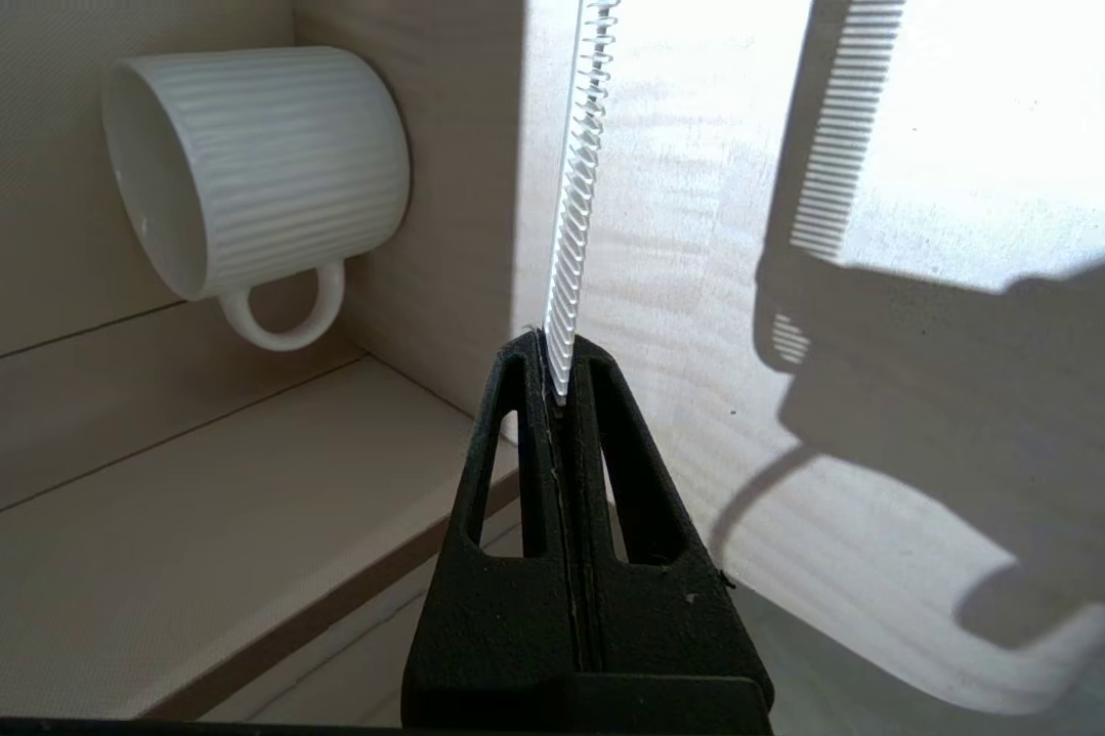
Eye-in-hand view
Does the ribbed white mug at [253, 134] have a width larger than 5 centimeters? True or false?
True
